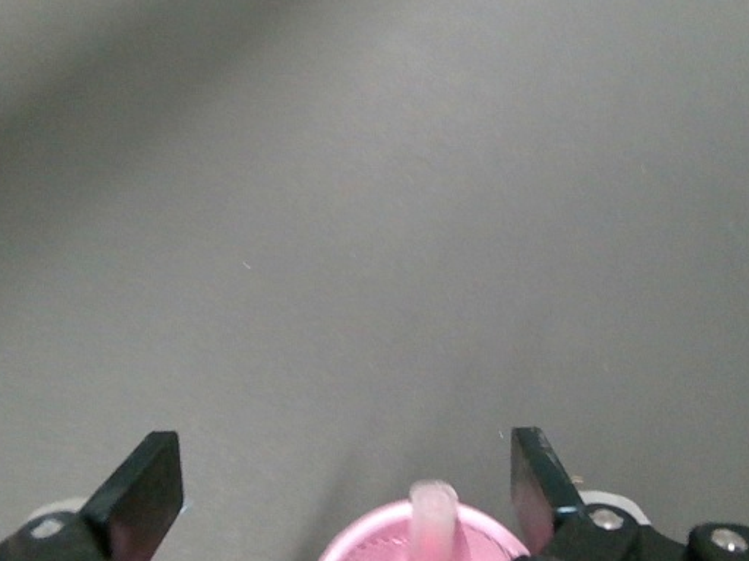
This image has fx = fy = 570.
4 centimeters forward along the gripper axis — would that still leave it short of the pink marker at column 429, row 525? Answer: Yes
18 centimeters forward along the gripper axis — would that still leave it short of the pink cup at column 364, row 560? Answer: No
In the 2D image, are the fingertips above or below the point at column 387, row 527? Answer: Above
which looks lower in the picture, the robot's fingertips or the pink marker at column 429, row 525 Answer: The pink marker at column 429, row 525
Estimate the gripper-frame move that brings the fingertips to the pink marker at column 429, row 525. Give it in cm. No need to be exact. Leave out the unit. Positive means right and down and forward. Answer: [+3, +6, +7]
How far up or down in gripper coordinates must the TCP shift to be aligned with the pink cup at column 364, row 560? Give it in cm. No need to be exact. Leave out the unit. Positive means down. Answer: +9
